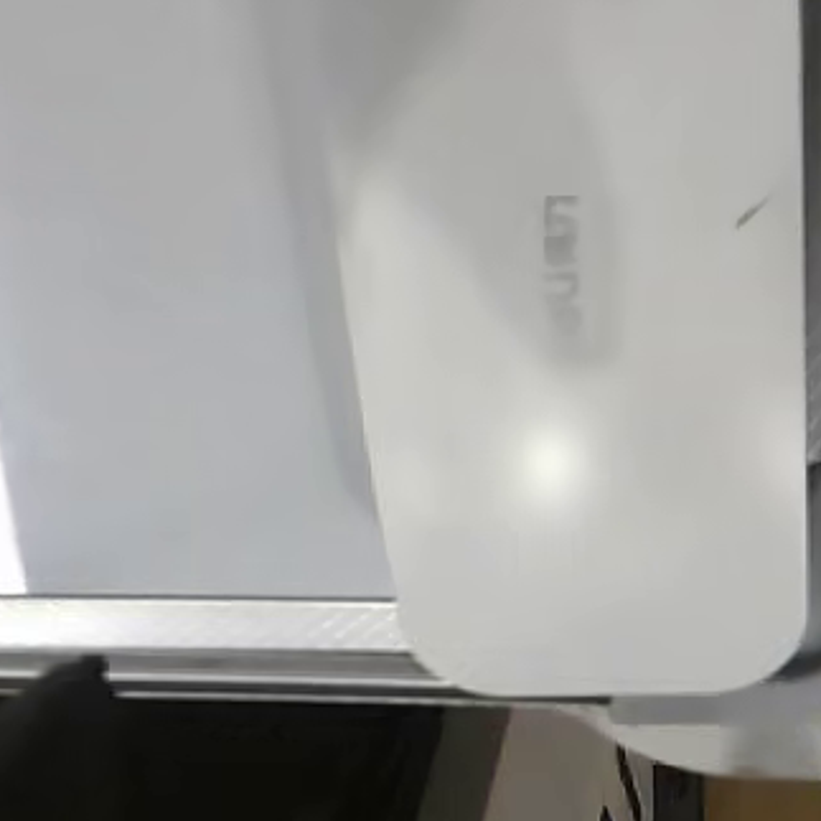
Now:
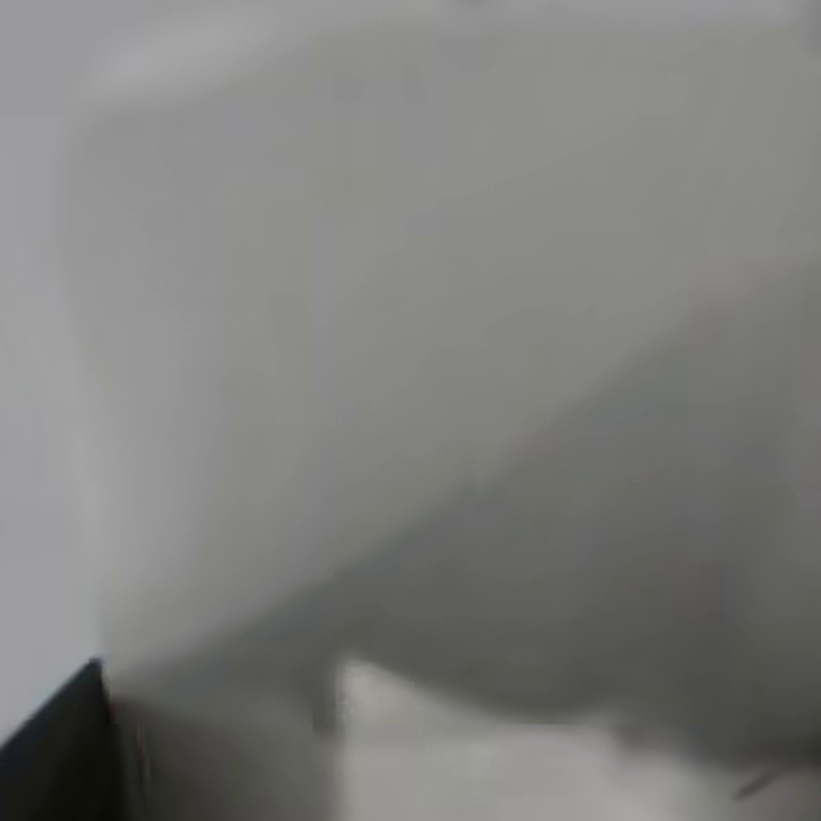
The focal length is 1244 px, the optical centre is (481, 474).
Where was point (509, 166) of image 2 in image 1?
out of view
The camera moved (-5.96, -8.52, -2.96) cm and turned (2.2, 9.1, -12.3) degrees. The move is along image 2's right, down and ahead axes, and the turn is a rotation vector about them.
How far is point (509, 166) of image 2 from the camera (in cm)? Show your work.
Match in image 1: out of view, so can't triangulate
Depth ≈ 8.7 cm
